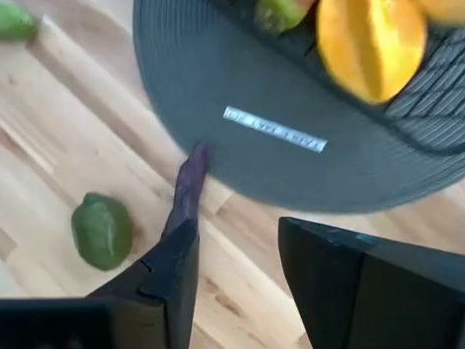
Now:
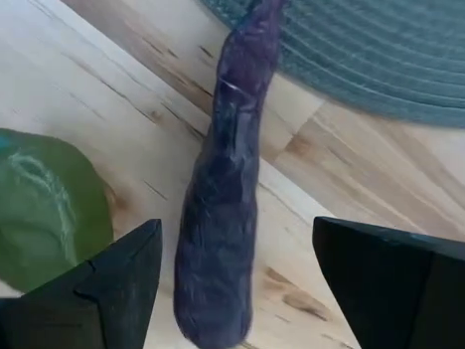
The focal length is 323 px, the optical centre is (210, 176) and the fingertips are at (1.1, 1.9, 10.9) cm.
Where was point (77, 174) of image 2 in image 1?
[119, 214]
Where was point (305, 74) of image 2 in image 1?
[224, 179]
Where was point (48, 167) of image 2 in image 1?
[108, 209]
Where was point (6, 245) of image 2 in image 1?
[87, 240]
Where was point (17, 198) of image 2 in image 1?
[94, 221]
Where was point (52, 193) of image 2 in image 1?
[107, 219]
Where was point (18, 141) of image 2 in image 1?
[99, 198]
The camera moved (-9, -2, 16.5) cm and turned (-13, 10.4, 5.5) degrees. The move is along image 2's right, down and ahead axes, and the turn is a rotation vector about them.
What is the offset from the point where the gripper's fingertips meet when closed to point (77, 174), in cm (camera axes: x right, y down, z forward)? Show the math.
Same point in image 1: (119, 214)
Lens distortion: small
Corrected for the turn = (119, 214) rotated by (13, -10.4, -5.5) degrees = (53, 153)
Parallax in x = 53 − 77 = -24 px
Pixels from centre = 53 − 210 = -157 px
Depth = (focal length × move right − pixels from centre × move ahead) / parallax = (323 × (-9) − (-157) × 16.5) / (-24) = (-2907 − (-2590.5)) / (-24) = -316.5 / (-24) = 13.2 cm
Right of the camera = (x − centre x) × depth / focal length = (77 − 210) × 13.2 / 323 = -5.4 cm
Down from the camera = (y − centre y) × depth / focal length = (174 − 176) × 13.2 / 323 = -0.1 cm
Offset = (right, down, depth) − fingertips = (-5.4, -0.1, 13.2) − (1.1, 1.9, 10.9) = (-6.5, -2.0, 2.3) cm
Between the fingers? no
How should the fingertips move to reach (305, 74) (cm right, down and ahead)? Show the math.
Same point in image 1: (224, 179)
Lens distortion: small
Corrected for the turn = (224, 179) rotated by (13, -10.4, -5.5) degrees = (161, 106)
Parallax in x = 161 − 305 = -144 px
Pixels from centre = 161 − 210 = -49 px
Depth = (focal length × move right − pixels from centre × move ahead) / parallax = (323 × (-9) − (-49) × 16.5) / (-144) = (-2907 − (-808.5)) / (-144) = -2098.5 / (-144) = 14.6 cm
Right of the camera = (x − centre x) × depth / focal length = (305 − 210) × 14.6 / 323 = 4.3 cm
Down from the camera = (y − centre y) × depth / focal length = (74 − 176) × 14.6 / 323 = -4.6 cm
Offset = (right, down, depth) − fingertips = (4.3, -4.6, 14.6) − (1.1, 1.9, 10.9) = (3.2, -6.5, 3.7) cm
Between the fingers? no
